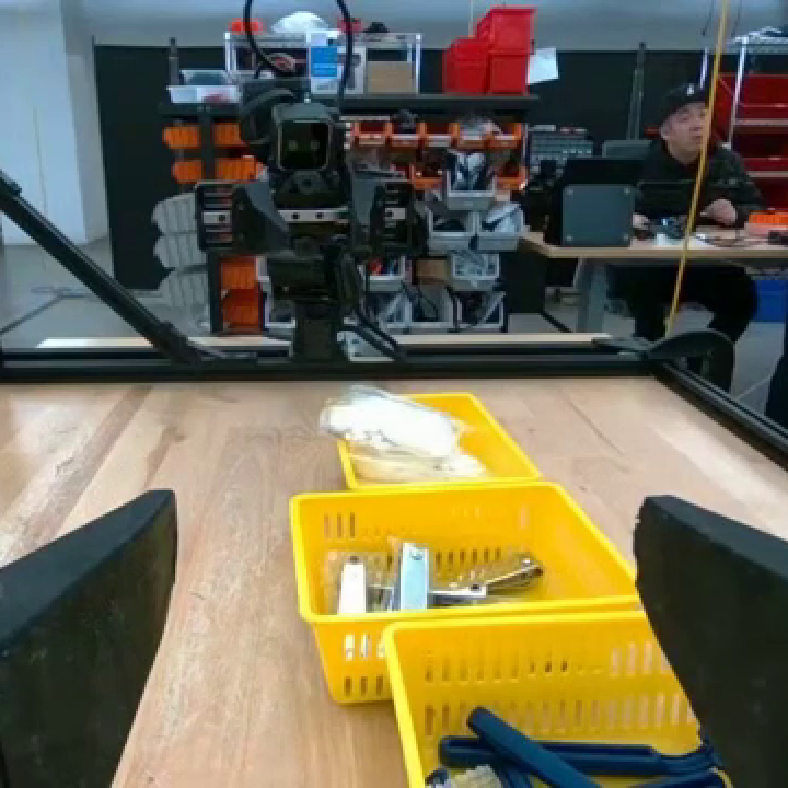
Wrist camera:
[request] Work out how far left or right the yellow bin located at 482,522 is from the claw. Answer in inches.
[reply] Right: 2.9 inches.
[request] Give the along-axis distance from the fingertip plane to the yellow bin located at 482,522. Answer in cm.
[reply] 25.6 centimeters.
